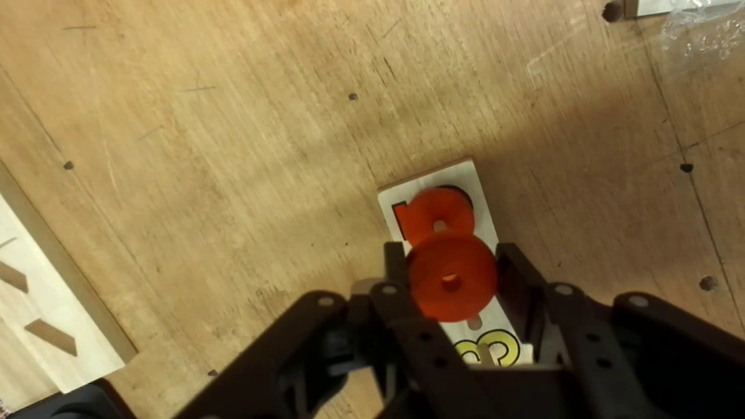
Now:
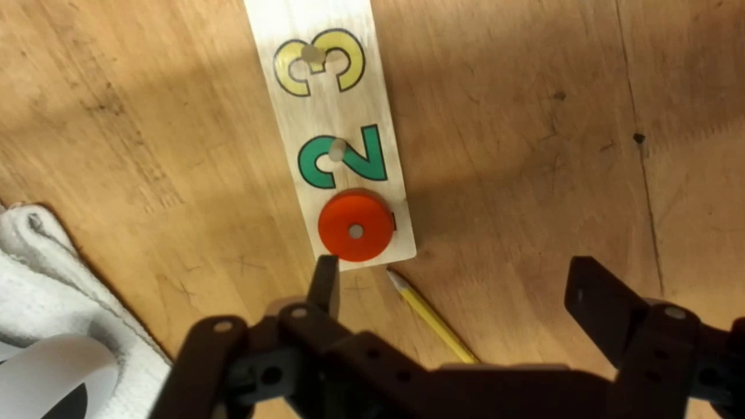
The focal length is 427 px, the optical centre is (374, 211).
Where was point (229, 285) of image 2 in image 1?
out of view
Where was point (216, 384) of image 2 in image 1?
on the gripper
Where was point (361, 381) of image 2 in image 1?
on the gripper
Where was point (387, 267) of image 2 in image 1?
out of view
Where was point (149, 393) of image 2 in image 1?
out of view
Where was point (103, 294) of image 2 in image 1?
out of view
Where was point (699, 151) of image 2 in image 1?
out of view
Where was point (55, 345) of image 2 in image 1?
out of view
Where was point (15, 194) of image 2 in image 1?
out of view
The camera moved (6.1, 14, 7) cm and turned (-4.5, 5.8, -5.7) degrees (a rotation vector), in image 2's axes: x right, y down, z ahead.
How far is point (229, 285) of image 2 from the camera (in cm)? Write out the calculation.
Match in image 1: out of view, so can't triangulate
Depth ≈ 24.2 cm
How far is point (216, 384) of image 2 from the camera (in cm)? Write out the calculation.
Match in image 1: it moves with the camera, so can't triangulate
Depth ≈ 8.8 cm
